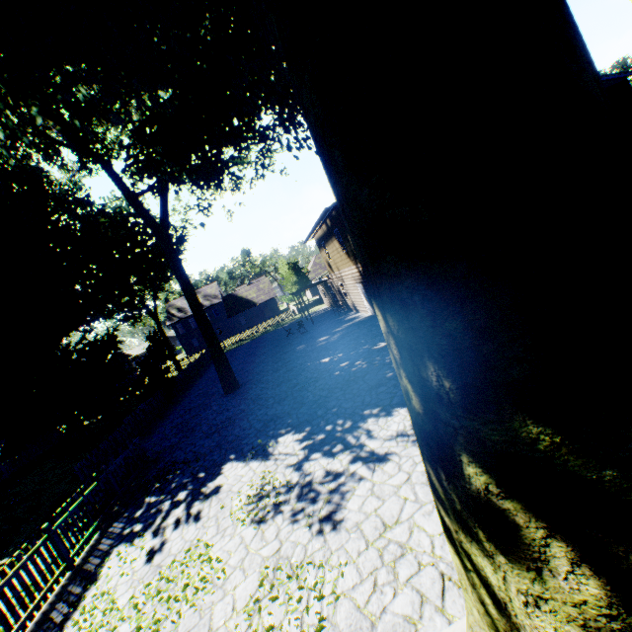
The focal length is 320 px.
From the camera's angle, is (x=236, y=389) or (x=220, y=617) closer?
(x=220, y=617)

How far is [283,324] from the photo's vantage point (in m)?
39.6

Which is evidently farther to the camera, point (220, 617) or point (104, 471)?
point (104, 471)

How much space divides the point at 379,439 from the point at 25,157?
62.5 ft

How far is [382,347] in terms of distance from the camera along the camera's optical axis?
13344 mm

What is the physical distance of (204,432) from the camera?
42.2 ft

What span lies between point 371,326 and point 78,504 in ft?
46.1

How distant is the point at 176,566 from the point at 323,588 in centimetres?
334

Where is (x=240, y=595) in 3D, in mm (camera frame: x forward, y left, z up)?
(4770, 1140, -4226)

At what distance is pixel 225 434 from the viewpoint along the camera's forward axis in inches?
454

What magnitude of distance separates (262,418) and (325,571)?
7293mm

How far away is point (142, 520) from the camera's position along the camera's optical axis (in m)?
8.20

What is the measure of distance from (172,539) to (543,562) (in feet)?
24.9

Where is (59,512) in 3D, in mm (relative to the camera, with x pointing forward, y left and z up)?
(7727, 6266, -4793)

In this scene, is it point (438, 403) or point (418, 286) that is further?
point (438, 403)

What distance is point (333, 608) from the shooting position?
13.1ft

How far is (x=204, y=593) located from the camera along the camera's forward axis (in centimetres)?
506

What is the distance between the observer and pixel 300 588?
14.6 feet

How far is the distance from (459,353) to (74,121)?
11.1 m

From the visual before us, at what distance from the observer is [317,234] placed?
84.2 ft

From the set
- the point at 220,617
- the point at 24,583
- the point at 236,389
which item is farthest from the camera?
the point at 236,389

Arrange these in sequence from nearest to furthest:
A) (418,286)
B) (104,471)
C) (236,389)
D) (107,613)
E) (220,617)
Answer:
(418,286) → (220,617) → (107,613) → (104,471) → (236,389)

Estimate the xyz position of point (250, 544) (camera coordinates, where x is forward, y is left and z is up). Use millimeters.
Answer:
(5707, 1186, -4129)
